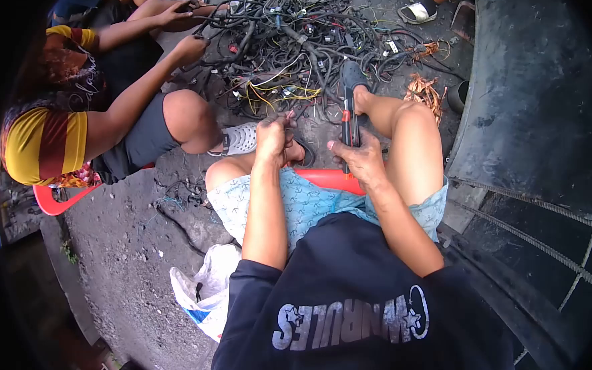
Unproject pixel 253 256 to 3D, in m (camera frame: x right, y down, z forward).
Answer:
(-0.073, 0.123, 0.333)

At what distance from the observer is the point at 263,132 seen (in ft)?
1.18

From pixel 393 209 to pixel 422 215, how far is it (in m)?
0.10

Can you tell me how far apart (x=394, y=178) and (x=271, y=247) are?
0.27 meters

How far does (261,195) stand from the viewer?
0.35 meters

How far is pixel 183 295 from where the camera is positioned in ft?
2.33

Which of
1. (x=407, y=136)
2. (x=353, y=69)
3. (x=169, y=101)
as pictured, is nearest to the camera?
(x=407, y=136)

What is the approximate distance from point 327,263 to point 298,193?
0.17 metres

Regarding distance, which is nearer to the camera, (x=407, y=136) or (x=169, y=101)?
(x=407, y=136)

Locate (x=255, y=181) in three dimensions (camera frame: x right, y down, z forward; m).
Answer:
(-0.071, -0.005, 0.354)

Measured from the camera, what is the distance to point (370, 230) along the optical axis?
33.1 cm

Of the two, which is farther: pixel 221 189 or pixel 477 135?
pixel 477 135

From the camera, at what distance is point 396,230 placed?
0.29m

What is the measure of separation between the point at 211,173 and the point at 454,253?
638mm

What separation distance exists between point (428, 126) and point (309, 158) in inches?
20.95

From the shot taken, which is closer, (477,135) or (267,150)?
(267,150)

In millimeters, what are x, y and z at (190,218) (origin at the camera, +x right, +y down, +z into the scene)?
(-580, 179, 1010)

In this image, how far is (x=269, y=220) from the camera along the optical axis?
0.35 m

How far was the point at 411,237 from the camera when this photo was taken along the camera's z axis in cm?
28.3

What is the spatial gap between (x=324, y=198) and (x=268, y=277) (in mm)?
210

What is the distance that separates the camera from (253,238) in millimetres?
342

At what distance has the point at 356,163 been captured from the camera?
1.004ft

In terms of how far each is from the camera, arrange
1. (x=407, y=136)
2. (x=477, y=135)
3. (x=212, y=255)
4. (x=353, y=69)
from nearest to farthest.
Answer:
(x=407, y=136) → (x=477, y=135) → (x=353, y=69) → (x=212, y=255)
